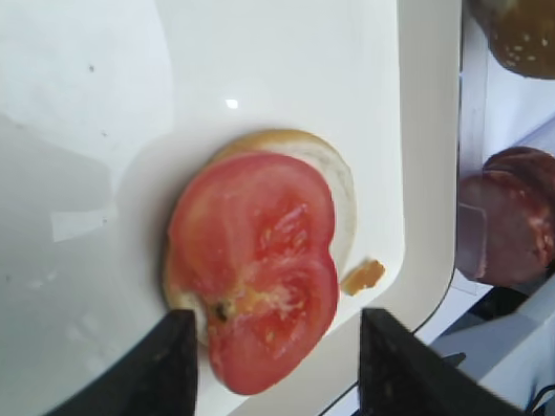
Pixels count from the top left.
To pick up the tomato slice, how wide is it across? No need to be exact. I'd say 6 centimetres.
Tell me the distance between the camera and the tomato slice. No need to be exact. The tomato slice sits about 16 centimetres away.
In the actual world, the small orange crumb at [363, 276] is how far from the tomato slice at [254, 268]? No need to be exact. 10 centimetres
